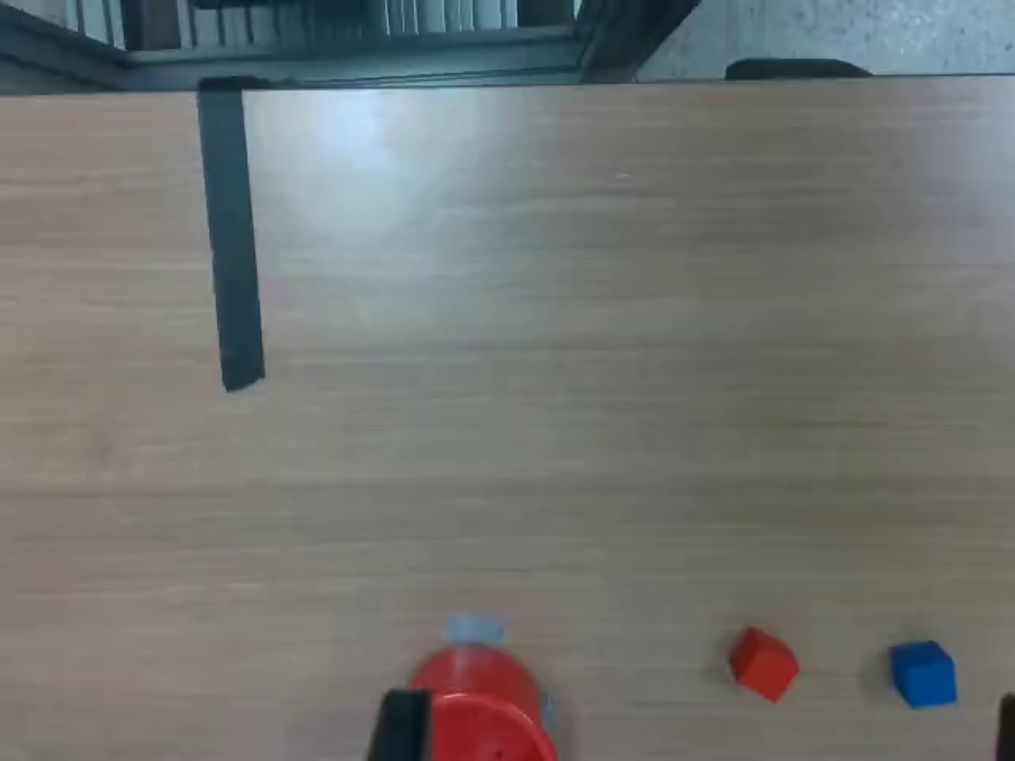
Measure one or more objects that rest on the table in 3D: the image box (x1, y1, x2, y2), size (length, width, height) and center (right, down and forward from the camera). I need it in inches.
- red cube: [730, 628, 799, 702], [1.1, 1.1, 1.1], [5.6, 6.2, 21.5] in
- blue cube: [891, 642, 958, 709], [1.2, 1.0, 1.0], [9.1, 6.5, 21.6] in

